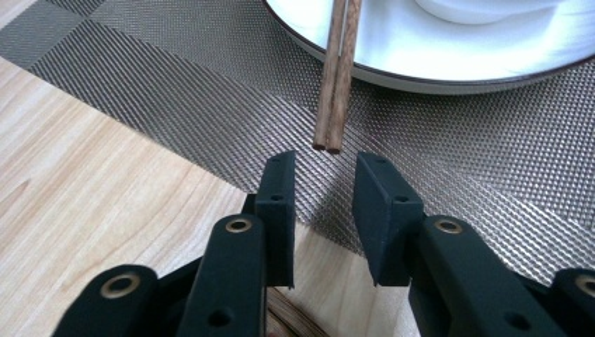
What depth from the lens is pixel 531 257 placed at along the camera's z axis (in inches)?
4.32

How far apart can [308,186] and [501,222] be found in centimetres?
7.6

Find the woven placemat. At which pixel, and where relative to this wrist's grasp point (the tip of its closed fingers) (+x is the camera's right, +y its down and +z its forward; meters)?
(176, 90), offset (-0.075, -0.050, 0.050)

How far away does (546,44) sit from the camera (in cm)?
13.5

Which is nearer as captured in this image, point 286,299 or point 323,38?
point 286,299

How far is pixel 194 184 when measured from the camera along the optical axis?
13.8 cm

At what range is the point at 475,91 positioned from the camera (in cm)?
11.4

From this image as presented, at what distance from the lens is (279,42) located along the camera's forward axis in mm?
170

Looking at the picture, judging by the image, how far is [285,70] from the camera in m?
0.16

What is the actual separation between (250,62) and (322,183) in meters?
0.08

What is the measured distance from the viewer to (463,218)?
0.12m

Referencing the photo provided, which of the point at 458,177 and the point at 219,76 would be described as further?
the point at 219,76

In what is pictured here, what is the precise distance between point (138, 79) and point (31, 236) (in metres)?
0.09

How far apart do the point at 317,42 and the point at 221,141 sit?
0.220 feet

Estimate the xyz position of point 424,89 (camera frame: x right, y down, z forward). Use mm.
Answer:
(48, -30, 116)

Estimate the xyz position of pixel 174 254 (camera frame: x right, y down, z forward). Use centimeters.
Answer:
(-5.1, 3.5, 12.6)

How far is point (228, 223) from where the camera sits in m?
0.07

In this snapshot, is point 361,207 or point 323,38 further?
point 323,38
